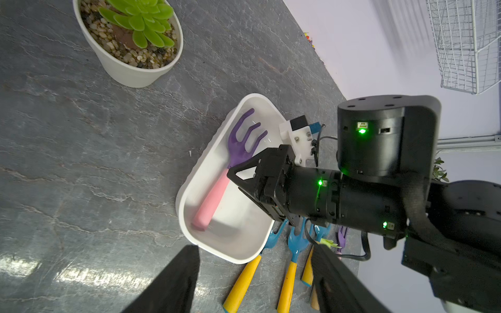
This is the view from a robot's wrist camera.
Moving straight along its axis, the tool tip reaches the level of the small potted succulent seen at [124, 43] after 14.3 cm.
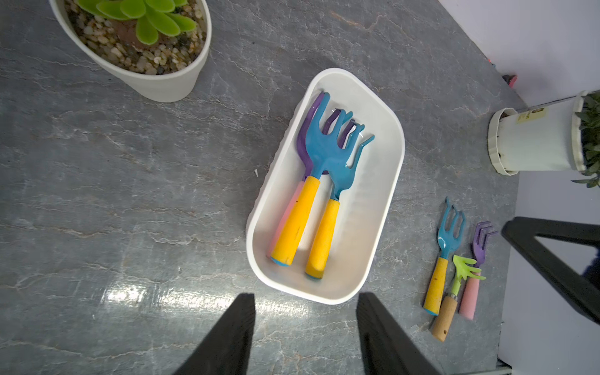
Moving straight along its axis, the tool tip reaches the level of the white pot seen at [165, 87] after 12.7 cm.
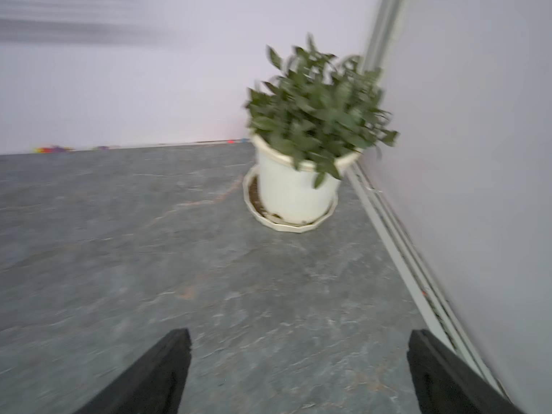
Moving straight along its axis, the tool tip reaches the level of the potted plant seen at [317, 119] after 22.2 cm.
